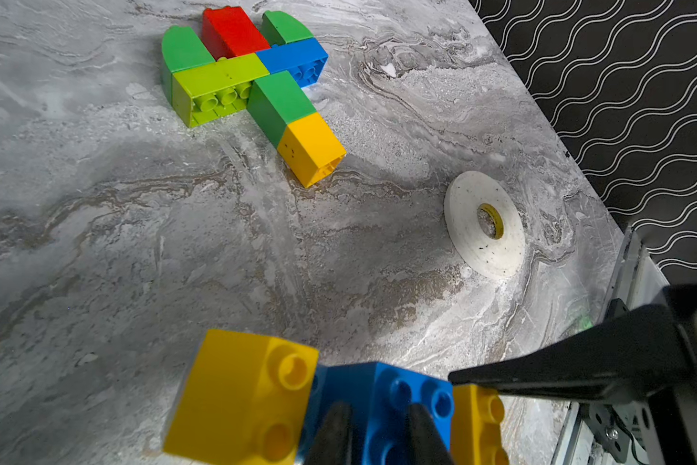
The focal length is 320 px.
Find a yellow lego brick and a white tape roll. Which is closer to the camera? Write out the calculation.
Yellow lego brick: at (244, 395), depth ~ 8.9 cm
White tape roll: at (476, 194), depth ~ 36.7 cm
Comparison: 8.9 < 36.7
Closer: yellow lego brick
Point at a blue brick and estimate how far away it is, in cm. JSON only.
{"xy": [301, 57], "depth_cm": 26.6}
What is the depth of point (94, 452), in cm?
15.5
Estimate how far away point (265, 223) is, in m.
0.237
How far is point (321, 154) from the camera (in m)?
0.244
